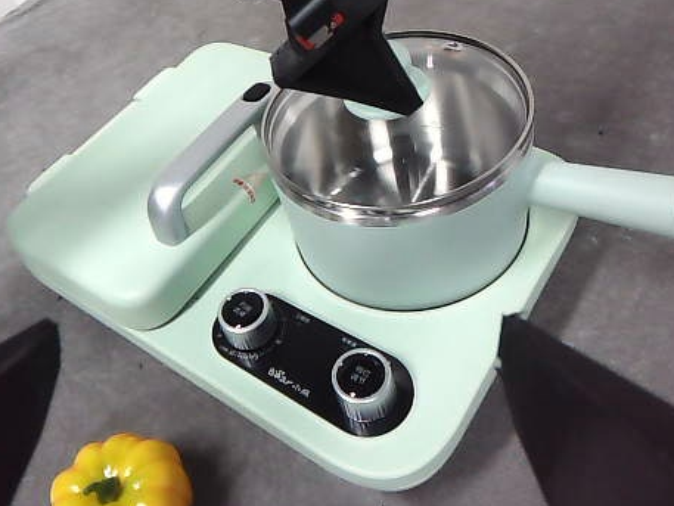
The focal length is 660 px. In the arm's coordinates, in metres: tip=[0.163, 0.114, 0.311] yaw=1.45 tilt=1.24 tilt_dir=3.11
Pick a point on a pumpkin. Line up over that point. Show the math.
Pumpkin: pixel (121, 493)
Where the gripper would land: below the image
Error right in the image ≈ -0.155 m
Error up in the image ≈ 0.093 m
Image right, in the arm's axes = (cos(yaw), sin(yaw)) = (cos(1.45), sin(1.45)) = (0.121, 0.993)
Image up, in the arm's axes = (-sin(yaw), cos(yaw)) = (-0.993, 0.121)
Move = error right × image right + error up × image up = -0.155 × (0.121, 0.993) + 0.093 × (-0.993, 0.121) = (-0.111, -0.143) m
New position = tip + move = (0.163, 0.114) + (-0.111, -0.143) = (0.052, -0.029) m
Distance to move = √((-0.111)² + (-0.143)²) = 0.181 m
Lined up before moving (within 0.02 m)? 0.181 ≥ 0.02, so no
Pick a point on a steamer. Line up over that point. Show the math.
Steamer: pixel (407, 242)
Where the gripper would land: below the image
Error right in the image ≈ 0.026 m
Error up in the image ≈ 0.171 m
Image right, in the arm's axes = (cos(yaw), sin(yaw)) = (cos(1.45), sin(1.45)) = (0.121, 0.993)
Image up, in the arm's axes = (-sin(yaw), cos(yaw)) = (-0.993, 0.121)
Move = error right × image right + error up × image up = 0.026 × (0.121, 0.993) + 0.171 × (-0.993, 0.121) = (-0.167, 0.047) m
New position = tip + move = (0.163, 0.114) + (-0.167, 0.047) = (-0.004, 0.161) m
Distance to move = √((-0.167)² + 0.047²) = 0.173 m
Lined up before moving (within 0.02 m)? 0.173 ≥ 0.02, so no
